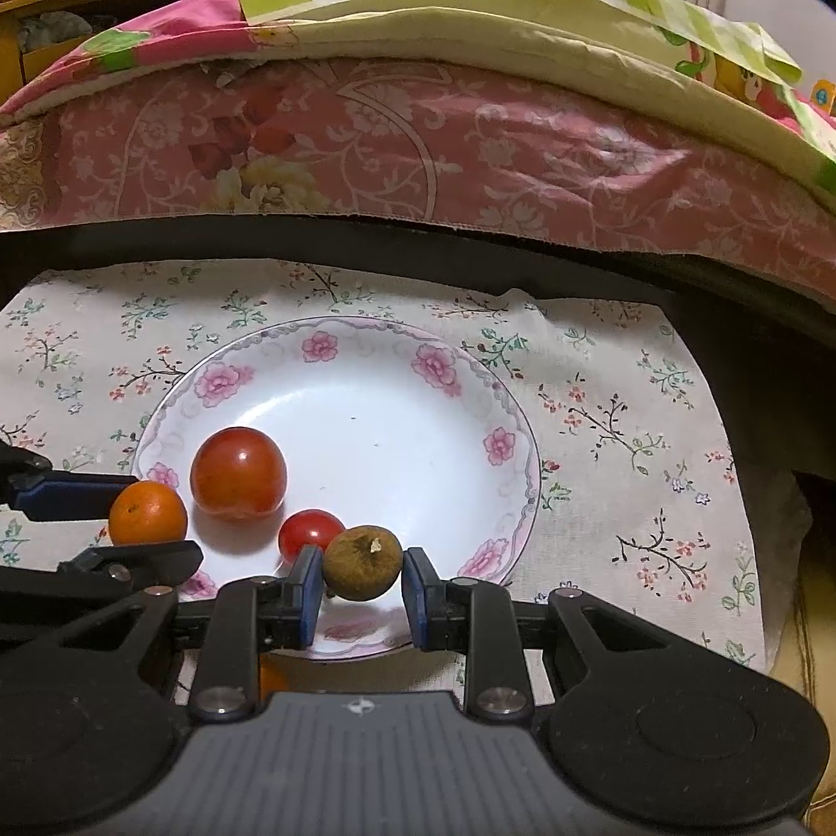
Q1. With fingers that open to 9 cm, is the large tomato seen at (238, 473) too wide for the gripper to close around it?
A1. No

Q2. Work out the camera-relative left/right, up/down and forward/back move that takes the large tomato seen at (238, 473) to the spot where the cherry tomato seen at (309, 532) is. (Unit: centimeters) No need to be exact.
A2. 3 cm to the right, 2 cm down, 1 cm back

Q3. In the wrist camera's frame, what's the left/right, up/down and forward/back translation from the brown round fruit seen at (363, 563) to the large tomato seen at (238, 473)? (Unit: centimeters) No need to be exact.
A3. 5 cm to the left, 2 cm up, 6 cm forward

